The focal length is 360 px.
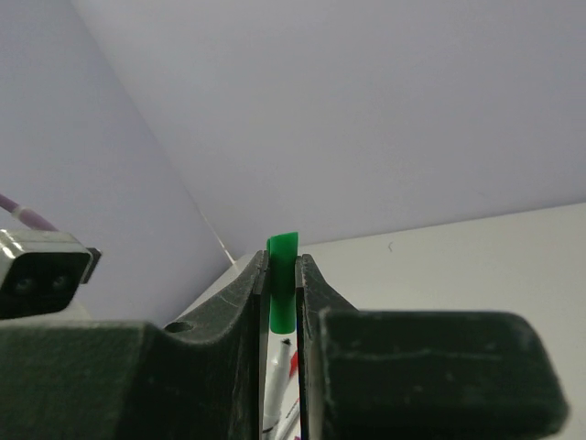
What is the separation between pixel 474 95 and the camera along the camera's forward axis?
0.543 metres

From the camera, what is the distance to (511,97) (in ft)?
1.711

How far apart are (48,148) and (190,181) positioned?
325mm

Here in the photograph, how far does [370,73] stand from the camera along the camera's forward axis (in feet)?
1.965

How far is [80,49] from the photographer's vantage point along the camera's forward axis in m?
0.822

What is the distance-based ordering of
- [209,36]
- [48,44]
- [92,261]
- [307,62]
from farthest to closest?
1. [48,44]
2. [209,36]
3. [307,62]
4. [92,261]

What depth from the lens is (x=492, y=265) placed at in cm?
51.3

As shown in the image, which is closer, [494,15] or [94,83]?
[494,15]

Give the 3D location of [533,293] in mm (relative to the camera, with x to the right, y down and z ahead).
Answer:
(284, 93, 433)

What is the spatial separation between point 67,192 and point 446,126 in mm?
759

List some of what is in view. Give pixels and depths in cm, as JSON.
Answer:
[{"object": "green cap", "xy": [282, 280], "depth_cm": 14.7}]

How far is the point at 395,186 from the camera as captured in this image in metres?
0.688

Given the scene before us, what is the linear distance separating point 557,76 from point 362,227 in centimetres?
42.1

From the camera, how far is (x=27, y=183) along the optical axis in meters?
0.704

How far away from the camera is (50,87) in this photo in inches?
30.05

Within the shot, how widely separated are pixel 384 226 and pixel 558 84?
374 millimetres

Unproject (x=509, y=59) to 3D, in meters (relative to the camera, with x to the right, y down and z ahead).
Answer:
(0.293, -0.221, 0.498)

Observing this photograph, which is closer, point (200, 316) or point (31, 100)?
point (200, 316)
